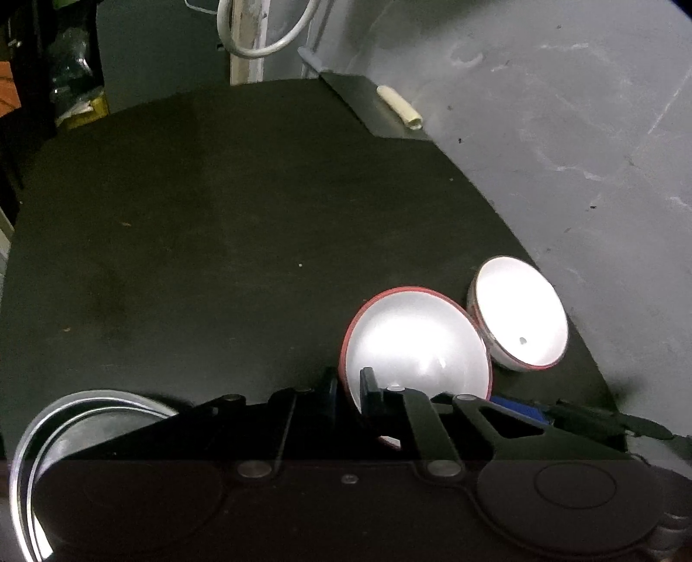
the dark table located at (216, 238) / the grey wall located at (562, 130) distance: 294 millimetres.
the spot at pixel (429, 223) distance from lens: 269 millimetres.
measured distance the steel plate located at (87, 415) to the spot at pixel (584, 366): 363 millimetres.
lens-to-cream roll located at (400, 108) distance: 343 millimetres.
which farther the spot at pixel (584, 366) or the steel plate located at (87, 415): The spot at pixel (584, 366).
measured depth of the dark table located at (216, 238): 218 millimetres.
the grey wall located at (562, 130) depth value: 201 millimetres.
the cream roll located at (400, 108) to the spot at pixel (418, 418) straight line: 372 millimetres.
